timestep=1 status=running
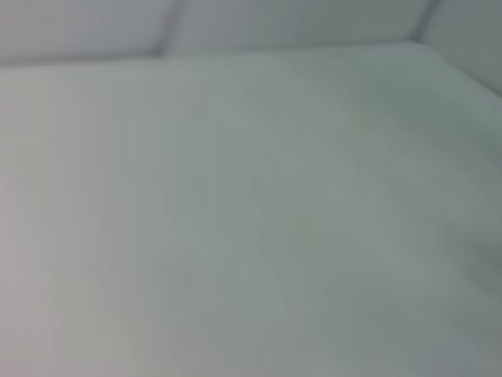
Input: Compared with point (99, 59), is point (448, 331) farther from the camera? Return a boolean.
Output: false
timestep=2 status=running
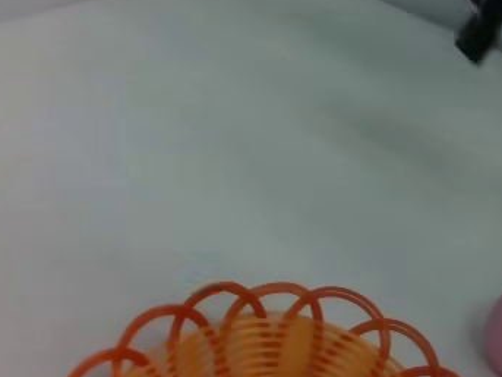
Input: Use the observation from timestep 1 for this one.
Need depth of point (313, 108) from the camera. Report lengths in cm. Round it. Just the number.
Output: 65
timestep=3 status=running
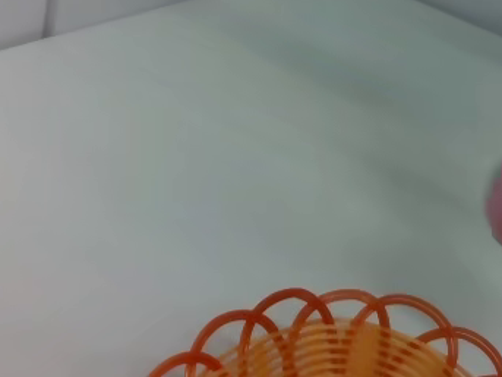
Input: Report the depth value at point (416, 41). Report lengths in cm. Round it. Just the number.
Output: 73
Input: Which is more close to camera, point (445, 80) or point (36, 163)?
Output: point (36, 163)
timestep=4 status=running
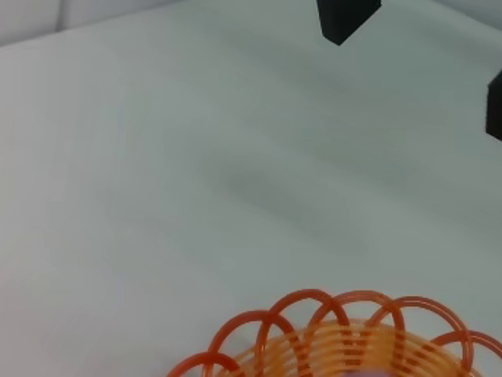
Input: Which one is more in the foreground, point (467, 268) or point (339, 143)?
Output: point (467, 268)
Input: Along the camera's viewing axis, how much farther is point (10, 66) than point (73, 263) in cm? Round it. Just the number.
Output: 13
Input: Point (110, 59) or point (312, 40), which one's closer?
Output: point (110, 59)
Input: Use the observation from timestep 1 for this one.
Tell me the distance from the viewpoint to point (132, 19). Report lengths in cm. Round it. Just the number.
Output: 56
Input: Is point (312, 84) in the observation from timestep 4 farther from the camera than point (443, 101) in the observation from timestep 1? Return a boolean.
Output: false
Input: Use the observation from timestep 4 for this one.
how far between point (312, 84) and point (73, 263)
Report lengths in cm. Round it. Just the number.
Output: 26
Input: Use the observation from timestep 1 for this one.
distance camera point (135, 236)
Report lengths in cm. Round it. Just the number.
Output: 43
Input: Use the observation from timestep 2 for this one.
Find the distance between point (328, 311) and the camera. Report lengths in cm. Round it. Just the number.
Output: 41
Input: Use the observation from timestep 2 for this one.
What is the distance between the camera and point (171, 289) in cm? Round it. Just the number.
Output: 39
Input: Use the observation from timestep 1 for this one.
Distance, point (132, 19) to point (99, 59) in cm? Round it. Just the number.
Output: 3
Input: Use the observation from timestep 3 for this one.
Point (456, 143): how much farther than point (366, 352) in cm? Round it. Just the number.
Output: 24
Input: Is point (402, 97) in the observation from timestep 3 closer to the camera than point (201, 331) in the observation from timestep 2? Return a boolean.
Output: false
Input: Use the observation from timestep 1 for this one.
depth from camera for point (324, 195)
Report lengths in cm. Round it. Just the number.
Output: 54
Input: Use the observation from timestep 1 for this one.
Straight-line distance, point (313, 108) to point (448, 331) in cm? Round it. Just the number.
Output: 23
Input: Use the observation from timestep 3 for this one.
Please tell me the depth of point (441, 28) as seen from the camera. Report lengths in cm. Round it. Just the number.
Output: 78
